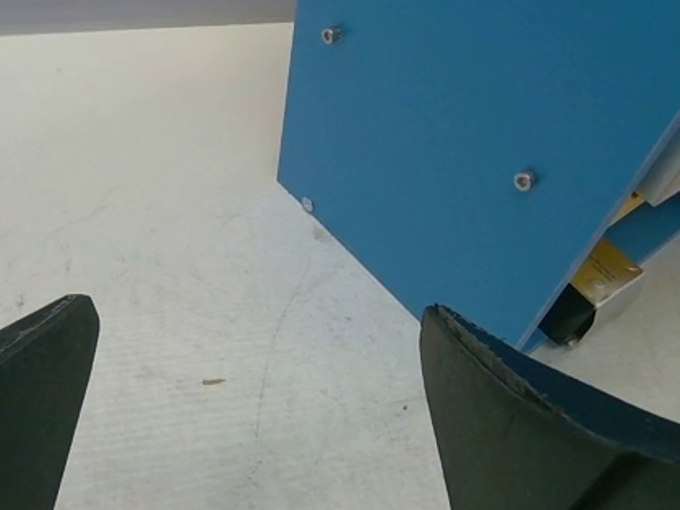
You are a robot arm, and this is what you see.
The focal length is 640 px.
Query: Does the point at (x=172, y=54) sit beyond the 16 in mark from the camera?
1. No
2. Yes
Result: 2
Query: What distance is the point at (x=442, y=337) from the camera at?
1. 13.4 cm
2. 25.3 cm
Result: 1
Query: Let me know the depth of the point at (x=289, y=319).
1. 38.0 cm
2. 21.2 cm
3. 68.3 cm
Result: 1
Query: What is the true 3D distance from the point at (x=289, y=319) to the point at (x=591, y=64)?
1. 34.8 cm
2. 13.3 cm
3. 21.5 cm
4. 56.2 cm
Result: 3
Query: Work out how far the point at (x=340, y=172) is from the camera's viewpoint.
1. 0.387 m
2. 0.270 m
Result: 1
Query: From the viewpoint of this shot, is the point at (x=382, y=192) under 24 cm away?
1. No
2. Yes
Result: 1
